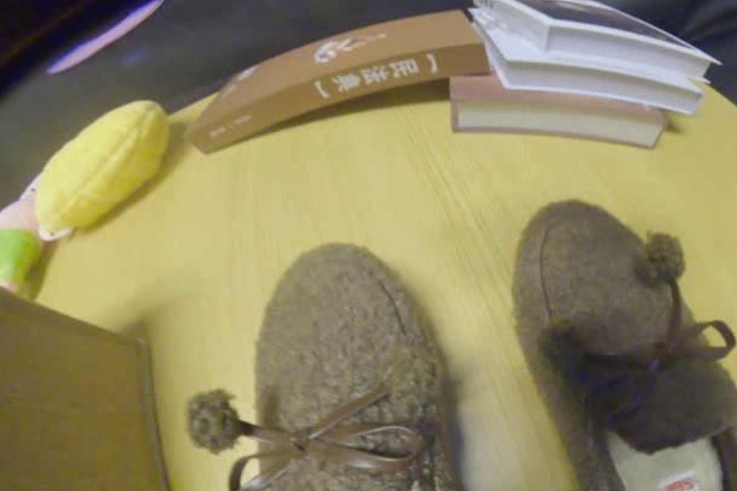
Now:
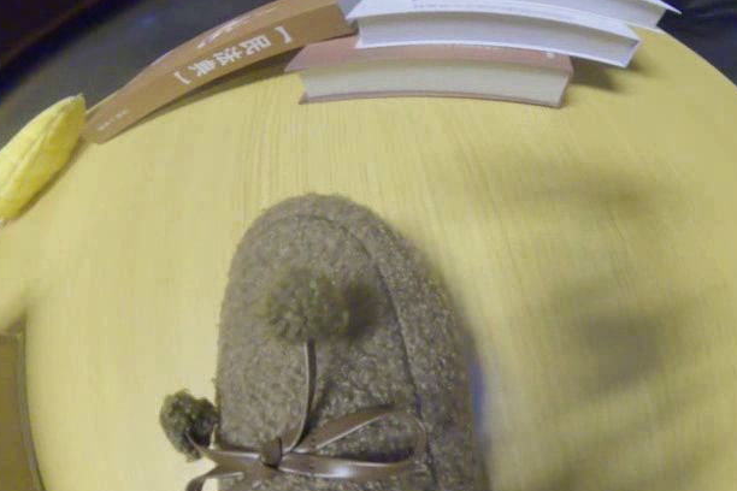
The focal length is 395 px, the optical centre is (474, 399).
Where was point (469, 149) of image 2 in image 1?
[617, 181]
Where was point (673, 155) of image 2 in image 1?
[735, 184]
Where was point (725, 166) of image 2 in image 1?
out of view
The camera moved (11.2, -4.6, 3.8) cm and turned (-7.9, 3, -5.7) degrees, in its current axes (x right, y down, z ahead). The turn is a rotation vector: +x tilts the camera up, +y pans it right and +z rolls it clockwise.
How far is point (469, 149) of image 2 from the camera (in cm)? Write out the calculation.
Same point in image 1: (617, 181)
Lens distortion: too large to triangulate
Depth ≈ 16.8 cm
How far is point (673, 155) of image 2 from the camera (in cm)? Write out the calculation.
Same point in image 1: (735, 184)
Lens distortion: too large to triangulate
Depth ≈ 18.1 cm
